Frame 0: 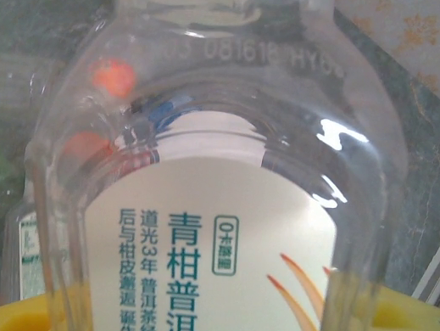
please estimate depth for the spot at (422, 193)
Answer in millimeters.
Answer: Looks like 435 millimeters.
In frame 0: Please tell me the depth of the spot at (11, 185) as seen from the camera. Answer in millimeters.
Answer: About 255 millimeters from the camera.
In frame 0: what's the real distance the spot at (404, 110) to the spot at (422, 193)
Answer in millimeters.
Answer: About 128 millimeters.
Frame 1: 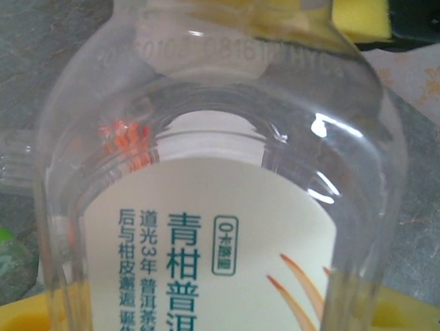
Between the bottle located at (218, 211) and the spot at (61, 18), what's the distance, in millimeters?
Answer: Estimated: 512 millimeters.
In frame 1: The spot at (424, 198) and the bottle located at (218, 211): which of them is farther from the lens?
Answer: I think the spot at (424, 198).
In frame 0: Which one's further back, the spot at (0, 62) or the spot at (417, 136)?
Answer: The spot at (417, 136).
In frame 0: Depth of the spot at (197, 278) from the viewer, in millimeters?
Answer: It's roughly 36 millimeters from the lens.
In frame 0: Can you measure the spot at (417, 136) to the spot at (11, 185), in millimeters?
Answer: Estimated: 496 millimeters.
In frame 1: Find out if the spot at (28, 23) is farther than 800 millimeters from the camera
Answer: No.
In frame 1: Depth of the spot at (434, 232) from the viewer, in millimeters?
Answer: The depth is 413 millimeters.
